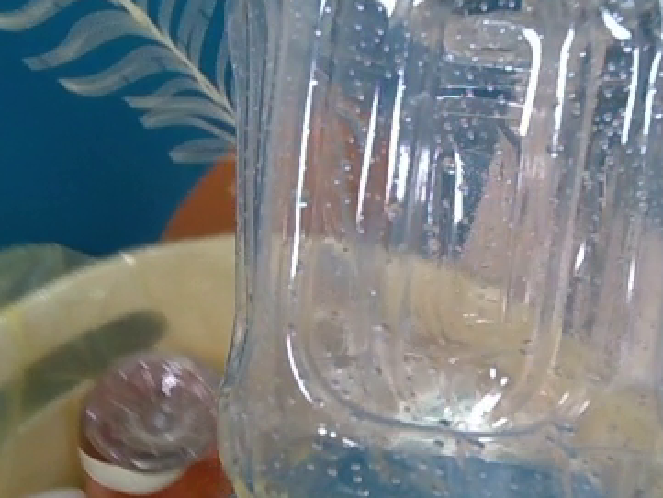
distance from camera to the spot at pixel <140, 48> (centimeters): 29
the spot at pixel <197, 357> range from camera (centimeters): 33
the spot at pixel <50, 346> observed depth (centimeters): 27
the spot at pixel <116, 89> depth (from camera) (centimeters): 29
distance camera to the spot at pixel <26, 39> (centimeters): 26
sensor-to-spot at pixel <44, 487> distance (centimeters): 29
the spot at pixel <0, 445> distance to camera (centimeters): 26
